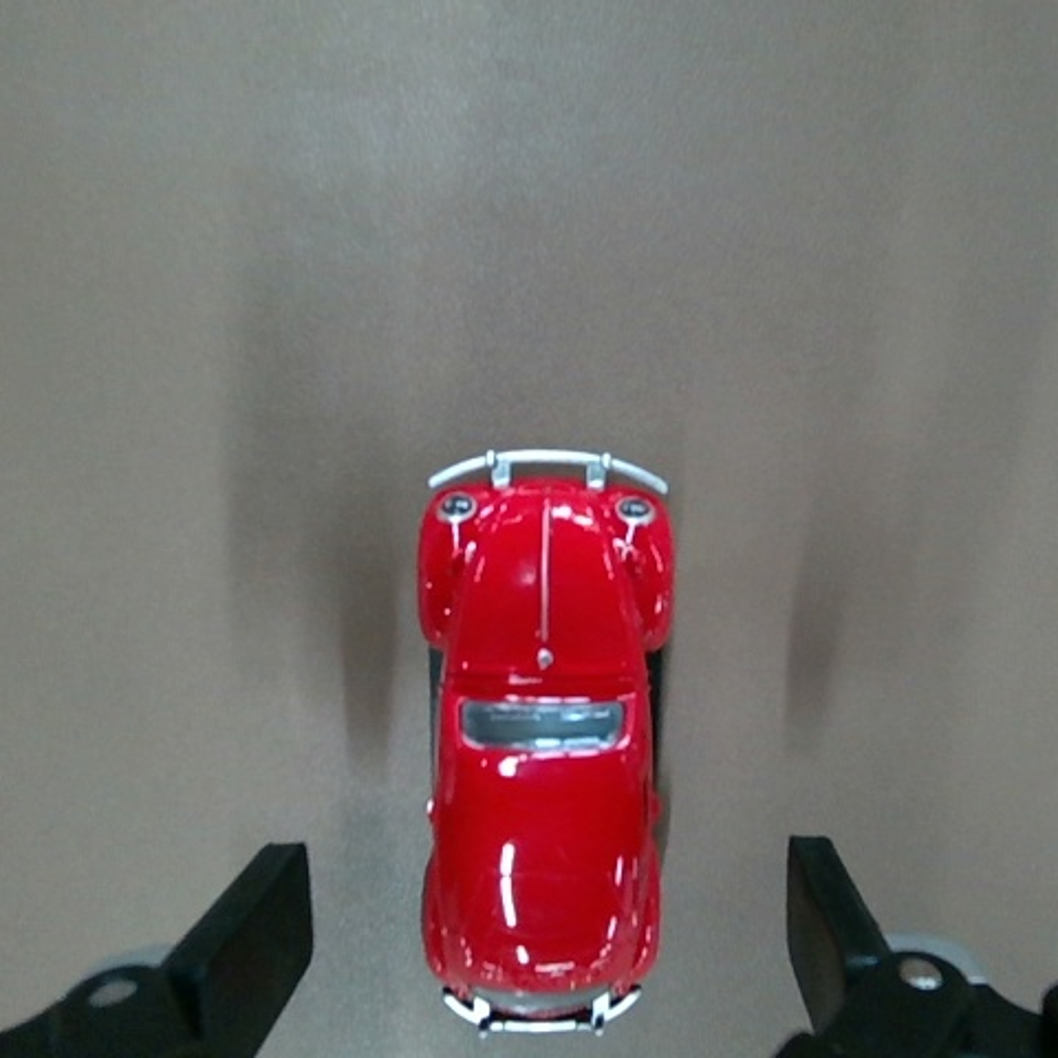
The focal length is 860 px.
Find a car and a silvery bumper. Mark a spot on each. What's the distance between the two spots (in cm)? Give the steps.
Car: at (543, 560), depth ≈ 14.7 cm
Silvery bumper: at (607, 1008), depth ≈ 17.2 cm
Offset across the image ≈ 9.2 cm
Depth offset = 17.2 − 14.7 = 2.5 cm
Straight-line distance = √(offset across the image² + depth offset²) = √(9.2² + 2.5²) = 9.5 cm
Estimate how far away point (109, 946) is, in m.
0.177
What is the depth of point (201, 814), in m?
0.173
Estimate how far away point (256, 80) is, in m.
0.152
